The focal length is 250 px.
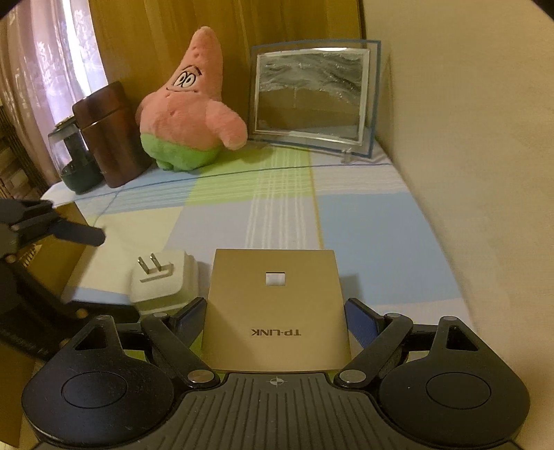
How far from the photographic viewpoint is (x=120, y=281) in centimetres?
24.9

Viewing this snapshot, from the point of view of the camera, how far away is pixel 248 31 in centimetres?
33.5

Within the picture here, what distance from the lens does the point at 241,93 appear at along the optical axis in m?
0.41

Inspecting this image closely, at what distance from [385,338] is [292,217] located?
0.703 ft

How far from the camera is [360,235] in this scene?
0.803ft

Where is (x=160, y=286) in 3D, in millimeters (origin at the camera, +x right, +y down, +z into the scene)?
(-95, 39, 197)

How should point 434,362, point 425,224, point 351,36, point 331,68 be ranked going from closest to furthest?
point 434,362
point 425,224
point 331,68
point 351,36

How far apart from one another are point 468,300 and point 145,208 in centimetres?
41.0

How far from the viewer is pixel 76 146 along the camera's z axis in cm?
40.9

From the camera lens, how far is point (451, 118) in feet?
0.56

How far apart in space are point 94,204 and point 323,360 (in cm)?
48.2

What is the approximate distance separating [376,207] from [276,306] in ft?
0.61

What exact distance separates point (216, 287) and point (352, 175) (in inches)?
9.79

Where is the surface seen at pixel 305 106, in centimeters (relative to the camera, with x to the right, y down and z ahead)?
(4.5, -20.1, 35.4)

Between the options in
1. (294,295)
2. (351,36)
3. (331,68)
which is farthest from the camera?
(351,36)

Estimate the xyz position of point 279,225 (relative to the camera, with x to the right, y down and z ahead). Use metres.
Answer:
(0.004, -0.014, 0.273)

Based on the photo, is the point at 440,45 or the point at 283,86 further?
the point at 283,86

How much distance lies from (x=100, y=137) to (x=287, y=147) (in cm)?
34.5

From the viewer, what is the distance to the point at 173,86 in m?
0.34

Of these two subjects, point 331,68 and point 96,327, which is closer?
point 96,327

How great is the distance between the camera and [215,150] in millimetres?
385

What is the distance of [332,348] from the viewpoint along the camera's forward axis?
0.12m

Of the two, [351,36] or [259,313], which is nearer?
[259,313]
